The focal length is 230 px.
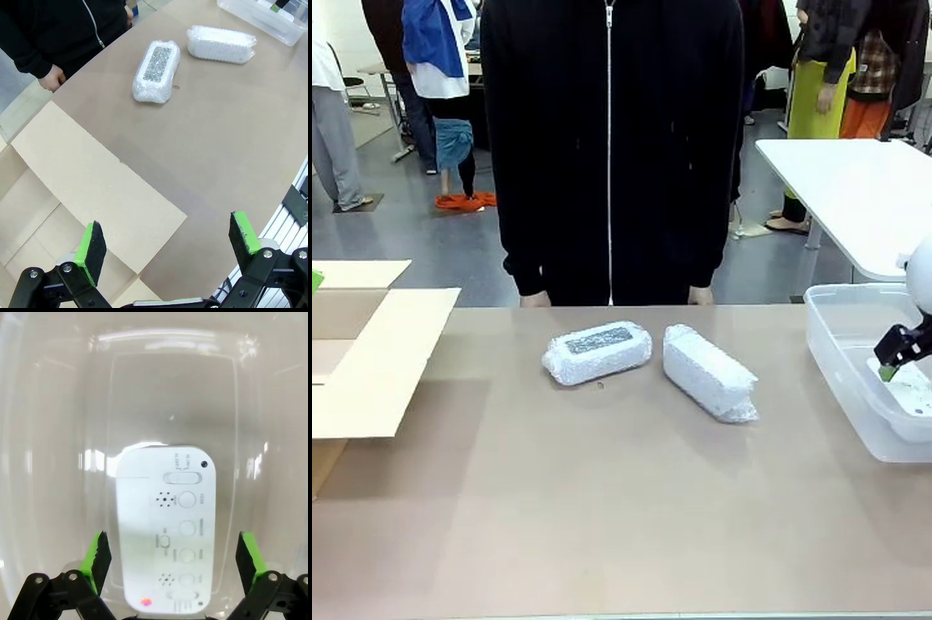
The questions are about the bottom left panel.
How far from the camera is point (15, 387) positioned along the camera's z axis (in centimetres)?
21.6

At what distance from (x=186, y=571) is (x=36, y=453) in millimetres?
181

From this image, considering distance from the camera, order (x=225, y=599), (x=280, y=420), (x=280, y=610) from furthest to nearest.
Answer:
(x=225, y=599) > (x=280, y=420) > (x=280, y=610)

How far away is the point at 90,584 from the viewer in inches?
3.80

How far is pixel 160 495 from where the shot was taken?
0.514ft

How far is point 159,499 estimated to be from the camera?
15.7 cm

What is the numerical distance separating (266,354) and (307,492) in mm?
137

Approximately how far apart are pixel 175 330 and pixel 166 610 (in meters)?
0.25

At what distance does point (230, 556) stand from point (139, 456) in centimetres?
13.6

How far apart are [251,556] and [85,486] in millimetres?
161

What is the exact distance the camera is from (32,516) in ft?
0.74

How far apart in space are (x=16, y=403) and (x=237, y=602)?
1.058ft

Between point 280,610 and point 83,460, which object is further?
point 83,460

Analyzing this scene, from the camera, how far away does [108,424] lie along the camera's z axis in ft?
0.68

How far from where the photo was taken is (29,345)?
210 mm

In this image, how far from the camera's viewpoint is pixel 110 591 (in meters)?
0.23

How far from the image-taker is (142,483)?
0.518 ft

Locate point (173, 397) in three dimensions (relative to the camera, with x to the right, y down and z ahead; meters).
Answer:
(0.016, -0.060, 0.199)

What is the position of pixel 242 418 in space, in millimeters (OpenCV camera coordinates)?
(79, -42, 194)

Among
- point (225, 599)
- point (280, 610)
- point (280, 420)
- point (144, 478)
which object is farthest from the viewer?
point (225, 599)

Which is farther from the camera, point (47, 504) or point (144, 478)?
point (47, 504)

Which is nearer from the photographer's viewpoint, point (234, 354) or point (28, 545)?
point (234, 354)

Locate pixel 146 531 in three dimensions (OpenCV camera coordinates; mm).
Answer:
(-5, 46, 160)
